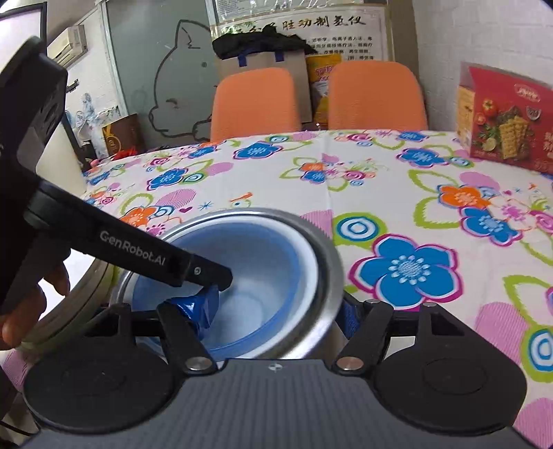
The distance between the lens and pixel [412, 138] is 41 cm.
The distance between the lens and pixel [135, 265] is 10 cm.
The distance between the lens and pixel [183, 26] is 112 cm.
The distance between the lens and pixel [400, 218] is 23 cm.
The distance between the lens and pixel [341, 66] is 78 cm.
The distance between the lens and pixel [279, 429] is 4 cm.
